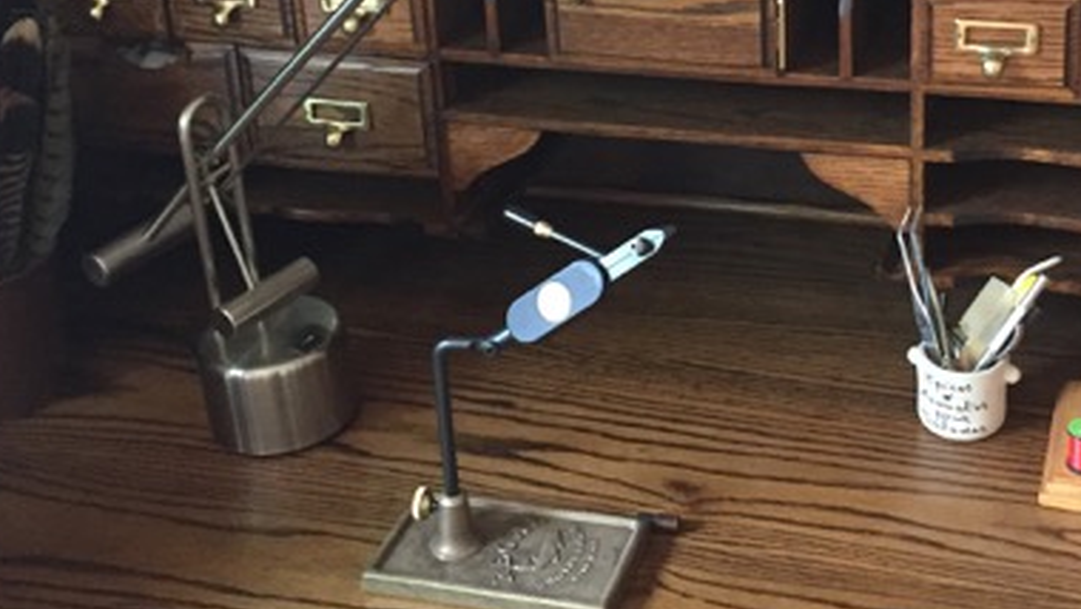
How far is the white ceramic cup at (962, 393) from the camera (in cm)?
125.5
